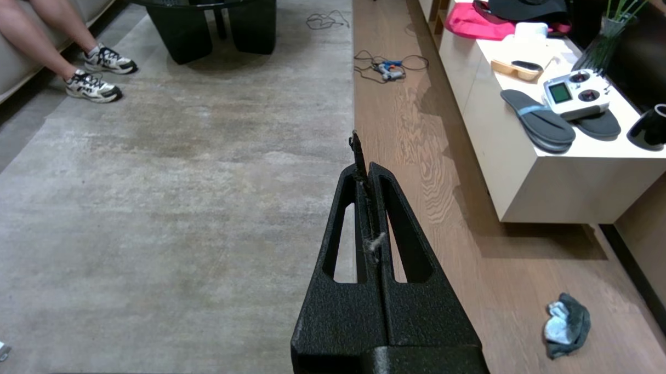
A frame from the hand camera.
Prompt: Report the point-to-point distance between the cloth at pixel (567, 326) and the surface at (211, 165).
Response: ~135.5cm

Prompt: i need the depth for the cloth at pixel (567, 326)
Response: ~99.4cm

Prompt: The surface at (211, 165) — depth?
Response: ~147.2cm

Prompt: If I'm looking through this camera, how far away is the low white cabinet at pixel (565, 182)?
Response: ~101.3cm

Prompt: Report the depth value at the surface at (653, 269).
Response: ~105.6cm

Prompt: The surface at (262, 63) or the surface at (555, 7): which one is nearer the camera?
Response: The surface at (555, 7)

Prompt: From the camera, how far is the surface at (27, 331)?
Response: ~101.6cm

